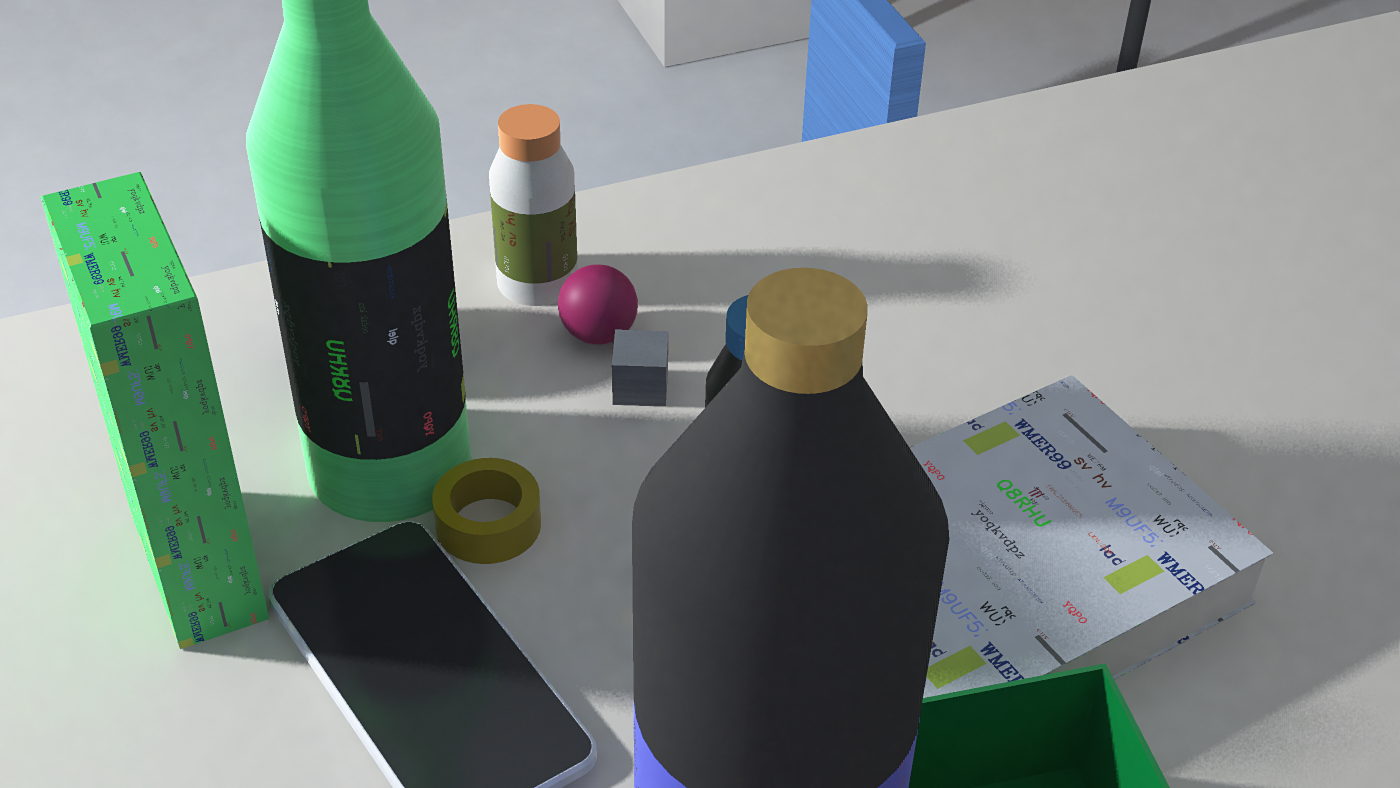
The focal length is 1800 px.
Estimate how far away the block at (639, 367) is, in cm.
86.4
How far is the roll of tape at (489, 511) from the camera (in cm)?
79.1
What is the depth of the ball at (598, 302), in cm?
88.9
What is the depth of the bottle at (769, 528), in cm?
49.0
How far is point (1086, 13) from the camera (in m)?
2.796
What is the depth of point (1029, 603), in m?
0.741
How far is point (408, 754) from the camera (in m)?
0.710
